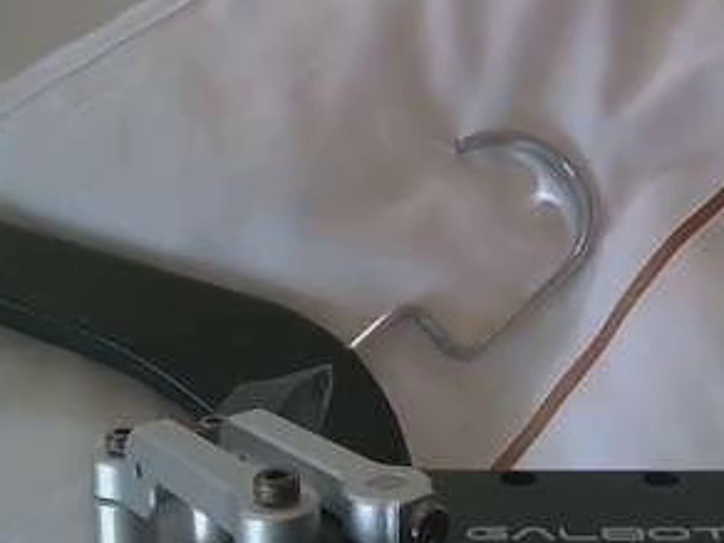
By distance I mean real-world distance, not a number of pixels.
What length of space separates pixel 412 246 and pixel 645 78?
10.2cm

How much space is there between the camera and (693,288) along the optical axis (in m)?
0.278

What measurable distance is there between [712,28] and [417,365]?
16.1 cm

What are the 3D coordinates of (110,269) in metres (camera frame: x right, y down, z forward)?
(-0.068, -0.002, 0.283)

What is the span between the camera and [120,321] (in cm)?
27.3

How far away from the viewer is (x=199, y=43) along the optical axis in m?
0.329

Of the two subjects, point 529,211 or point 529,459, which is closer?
point 529,459

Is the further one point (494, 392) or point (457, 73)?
point (457, 73)

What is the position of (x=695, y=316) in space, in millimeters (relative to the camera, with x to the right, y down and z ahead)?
(96, 13, 273)

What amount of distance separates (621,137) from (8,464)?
0.200 metres

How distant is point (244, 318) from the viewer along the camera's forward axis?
0.911ft

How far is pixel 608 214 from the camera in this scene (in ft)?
0.991

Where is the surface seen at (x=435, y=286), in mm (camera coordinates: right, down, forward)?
(22, 4, 294)

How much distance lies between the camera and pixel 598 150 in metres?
0.310

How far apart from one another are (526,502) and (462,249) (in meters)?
0.169

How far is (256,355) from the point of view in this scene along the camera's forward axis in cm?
27.1

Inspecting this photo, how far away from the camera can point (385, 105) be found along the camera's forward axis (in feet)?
1.039

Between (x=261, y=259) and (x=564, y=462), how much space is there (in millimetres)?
105

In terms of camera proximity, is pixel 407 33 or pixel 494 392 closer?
pixel 494 392

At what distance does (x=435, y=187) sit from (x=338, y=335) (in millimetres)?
57

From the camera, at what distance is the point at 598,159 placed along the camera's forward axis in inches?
12.16
